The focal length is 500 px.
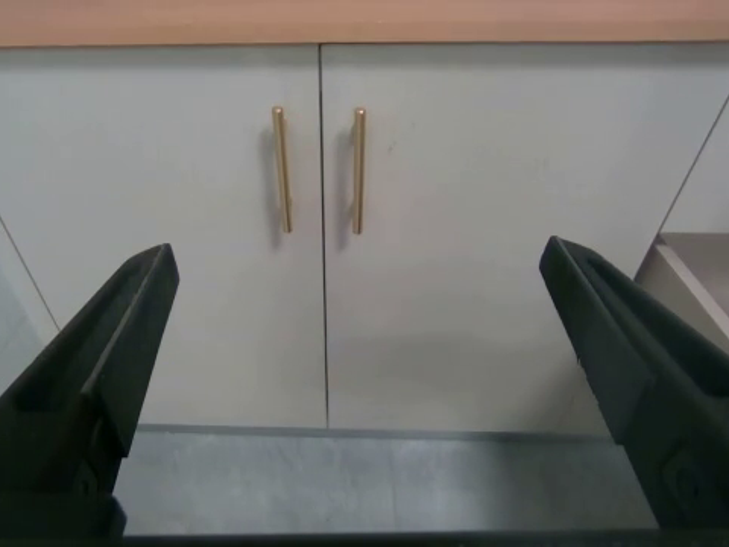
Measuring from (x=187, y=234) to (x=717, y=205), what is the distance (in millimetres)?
620

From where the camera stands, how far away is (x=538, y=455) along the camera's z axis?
3.154ft

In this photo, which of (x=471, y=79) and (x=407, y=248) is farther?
(x=407, y=248)

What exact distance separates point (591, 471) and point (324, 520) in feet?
1.66

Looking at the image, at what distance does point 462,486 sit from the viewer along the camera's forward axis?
0.91m

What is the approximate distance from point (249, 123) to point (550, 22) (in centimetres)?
29.4

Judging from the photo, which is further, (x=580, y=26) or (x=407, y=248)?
(x=407, y=248)

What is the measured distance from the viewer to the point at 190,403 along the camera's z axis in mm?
812

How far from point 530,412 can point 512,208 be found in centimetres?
42.1

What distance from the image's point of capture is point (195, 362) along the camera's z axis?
2.438ft

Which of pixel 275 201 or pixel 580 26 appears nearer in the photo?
pixel 580 26

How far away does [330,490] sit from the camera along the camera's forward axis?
886 millimetres

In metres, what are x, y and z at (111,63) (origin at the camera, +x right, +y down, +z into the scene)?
(-0.244, -0.202, 0.451)

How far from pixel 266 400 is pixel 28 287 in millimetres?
397

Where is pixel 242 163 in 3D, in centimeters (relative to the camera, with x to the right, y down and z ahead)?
(-13.5, -12.0, 52.6)

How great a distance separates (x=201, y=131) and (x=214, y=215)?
0.344ft

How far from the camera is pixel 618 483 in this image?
3.042ft

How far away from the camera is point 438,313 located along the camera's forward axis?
0.69 metres

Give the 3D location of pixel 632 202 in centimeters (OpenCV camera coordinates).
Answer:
(30.1, -8.0, 58.0)

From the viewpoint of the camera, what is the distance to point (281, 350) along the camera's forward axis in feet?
2.40

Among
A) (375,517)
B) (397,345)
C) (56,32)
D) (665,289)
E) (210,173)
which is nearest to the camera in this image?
(56,32)

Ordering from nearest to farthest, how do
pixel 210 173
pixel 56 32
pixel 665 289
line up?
pixel 56 32
pixel 210 173
pixel 665 289

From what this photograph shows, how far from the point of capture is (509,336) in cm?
72.2
